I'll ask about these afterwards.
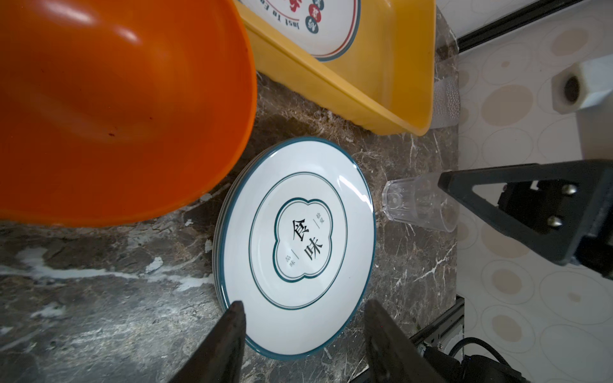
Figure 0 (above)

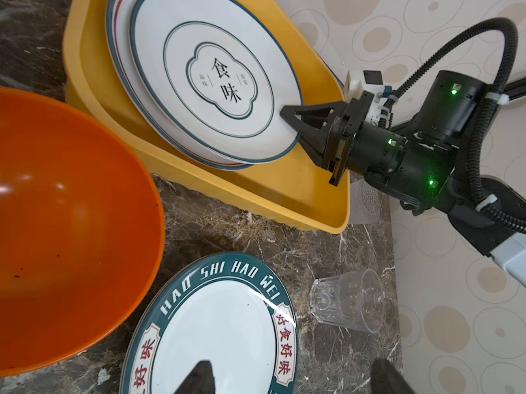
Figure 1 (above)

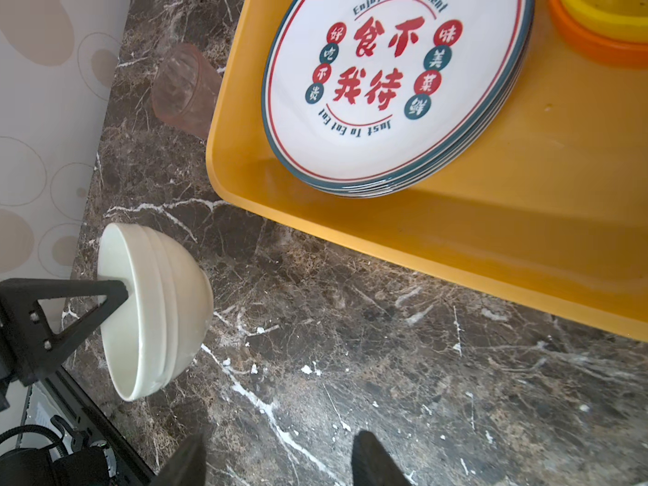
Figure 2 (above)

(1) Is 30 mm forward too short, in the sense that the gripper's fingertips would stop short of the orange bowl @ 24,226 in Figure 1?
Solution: yep
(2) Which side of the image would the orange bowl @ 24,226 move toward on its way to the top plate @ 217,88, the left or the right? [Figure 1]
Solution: right
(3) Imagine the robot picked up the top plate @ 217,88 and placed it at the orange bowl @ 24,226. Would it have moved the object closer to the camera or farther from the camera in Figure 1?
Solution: closer
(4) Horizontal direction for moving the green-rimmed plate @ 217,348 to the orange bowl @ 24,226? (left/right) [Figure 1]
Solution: left
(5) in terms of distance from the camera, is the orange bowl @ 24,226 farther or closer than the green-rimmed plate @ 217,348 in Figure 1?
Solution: closer
